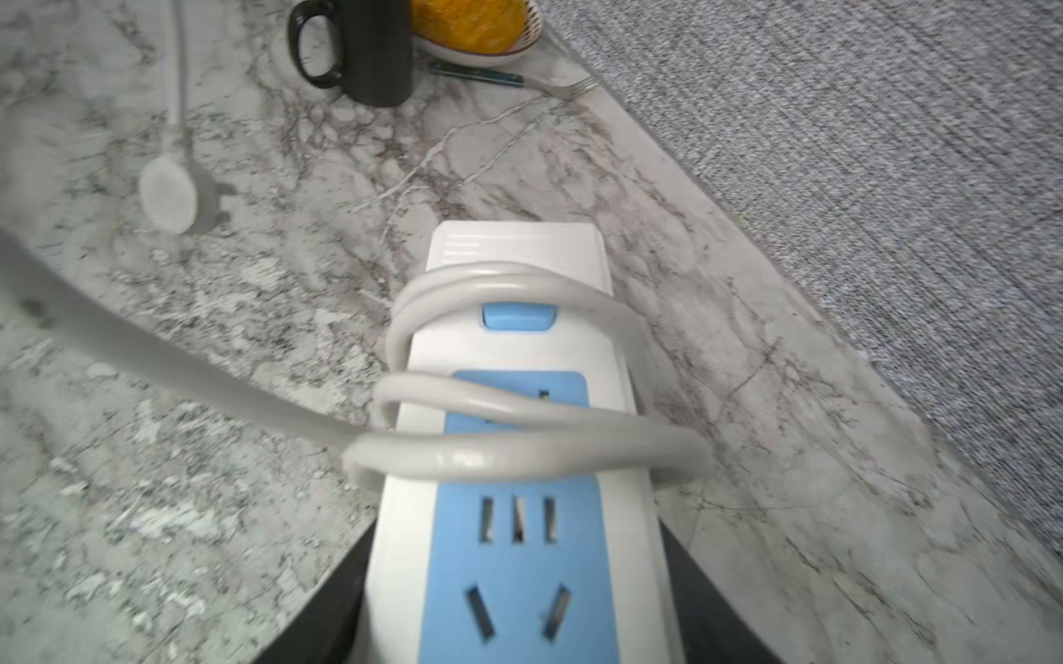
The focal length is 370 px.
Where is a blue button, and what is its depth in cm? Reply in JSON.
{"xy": [507, 316], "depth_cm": 9.2}
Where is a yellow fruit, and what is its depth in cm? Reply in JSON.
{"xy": [478, 26], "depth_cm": 43.0}
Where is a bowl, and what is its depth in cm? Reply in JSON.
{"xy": [467, 58], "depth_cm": 44.1}
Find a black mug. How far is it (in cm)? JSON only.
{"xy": [371, 72], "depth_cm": 38.3}
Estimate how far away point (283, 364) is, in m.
0.266
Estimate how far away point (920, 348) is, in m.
0.343
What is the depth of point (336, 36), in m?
0.363
